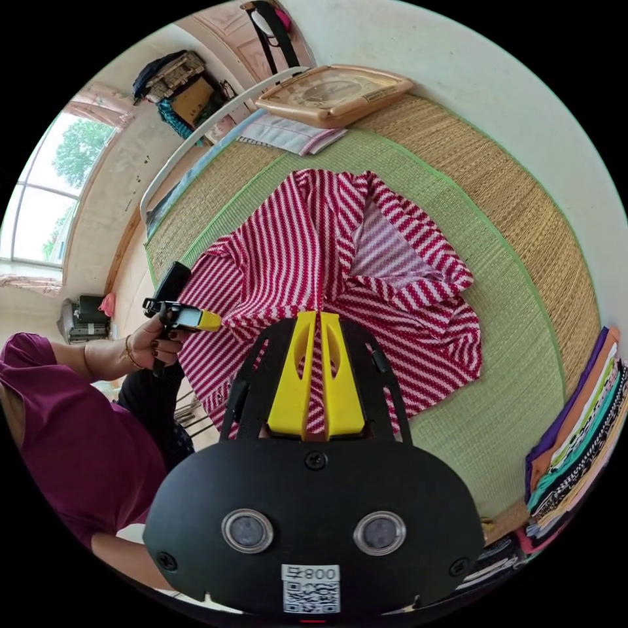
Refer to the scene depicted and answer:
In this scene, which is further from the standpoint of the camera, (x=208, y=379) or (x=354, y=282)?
(x=208, y=379)

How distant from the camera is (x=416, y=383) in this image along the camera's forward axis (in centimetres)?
26.5

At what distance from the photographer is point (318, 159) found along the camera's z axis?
327 millimetres

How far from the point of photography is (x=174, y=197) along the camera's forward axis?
0.480 metres

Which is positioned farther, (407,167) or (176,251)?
(176,251)

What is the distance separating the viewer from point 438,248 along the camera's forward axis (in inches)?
9.31

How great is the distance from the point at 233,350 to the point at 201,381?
0.142 metres

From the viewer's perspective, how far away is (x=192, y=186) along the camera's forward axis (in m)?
0.453

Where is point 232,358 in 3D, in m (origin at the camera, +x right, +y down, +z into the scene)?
(-0.186, 0.088, 0.374)

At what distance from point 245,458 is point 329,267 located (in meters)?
0.300

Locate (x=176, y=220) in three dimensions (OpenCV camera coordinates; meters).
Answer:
(-0.483, -0.337, 0.466)

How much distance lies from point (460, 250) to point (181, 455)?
97.1 centimetres

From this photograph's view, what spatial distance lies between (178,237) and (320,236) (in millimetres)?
480

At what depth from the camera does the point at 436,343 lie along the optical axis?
0.255 meters

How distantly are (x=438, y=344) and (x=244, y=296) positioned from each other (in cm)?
37.2

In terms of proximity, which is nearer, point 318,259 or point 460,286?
point 460,286

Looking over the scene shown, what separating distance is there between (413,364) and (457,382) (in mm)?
93

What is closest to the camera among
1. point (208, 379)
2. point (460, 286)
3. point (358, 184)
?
point (460, 286)

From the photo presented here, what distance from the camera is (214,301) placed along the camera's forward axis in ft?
1.287

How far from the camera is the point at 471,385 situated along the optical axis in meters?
0.242

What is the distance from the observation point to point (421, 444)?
10.35 inches

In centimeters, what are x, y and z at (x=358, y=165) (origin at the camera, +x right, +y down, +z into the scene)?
(8.9, -32.4, 30.0)

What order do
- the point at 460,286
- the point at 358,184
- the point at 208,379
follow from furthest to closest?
1. the point at 208,379
2. the point at 358,184
3. the point at 460,286
